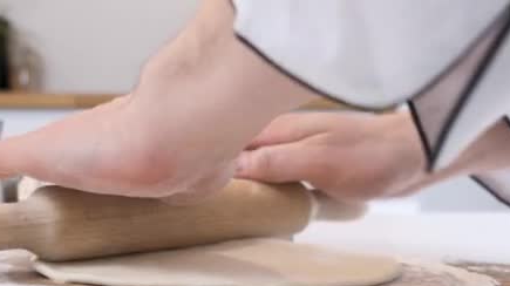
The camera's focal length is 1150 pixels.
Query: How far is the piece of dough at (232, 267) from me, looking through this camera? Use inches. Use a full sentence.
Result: The distance from the camera to the piece of dough at (232, 267) is 31.6 in.
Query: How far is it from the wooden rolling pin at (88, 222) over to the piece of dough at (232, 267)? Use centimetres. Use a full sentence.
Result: The distance from the wooden rolling pin at (88, 222) to the piece of dough at (232, 267) is 10.5 cm.
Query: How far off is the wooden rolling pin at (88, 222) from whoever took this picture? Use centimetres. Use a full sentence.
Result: The wooden rolling pin at (88, 222) sits 79.7 cm from the camera.
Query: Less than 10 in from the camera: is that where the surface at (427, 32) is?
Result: nope
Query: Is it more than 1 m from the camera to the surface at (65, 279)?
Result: nope
